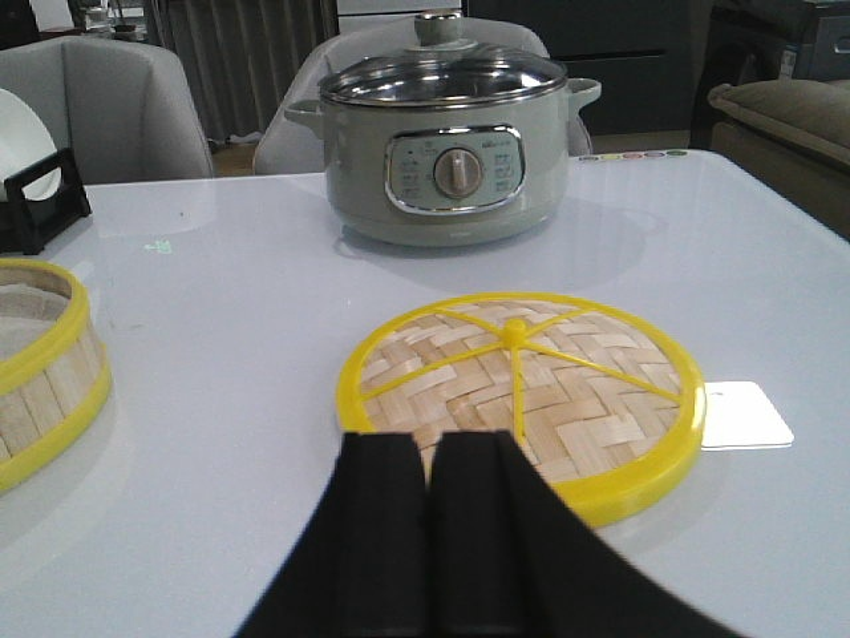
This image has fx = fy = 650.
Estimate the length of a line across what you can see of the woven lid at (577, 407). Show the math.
Real size ≈ 21.6 cm
Opposite edges: (372, 334), (697, 450)
Size in pixels = √((697 - 372)² + (450 - 334)²) = 345 px
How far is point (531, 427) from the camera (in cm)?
34.3
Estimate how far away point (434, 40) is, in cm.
61.2
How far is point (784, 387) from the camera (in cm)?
41.2
